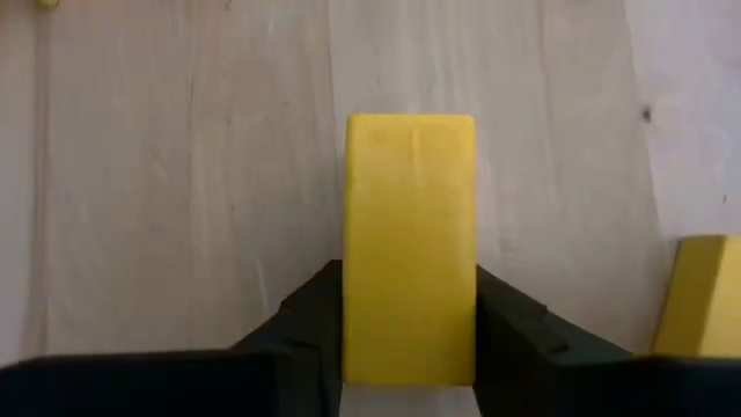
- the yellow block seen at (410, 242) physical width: 2.7 centimetres
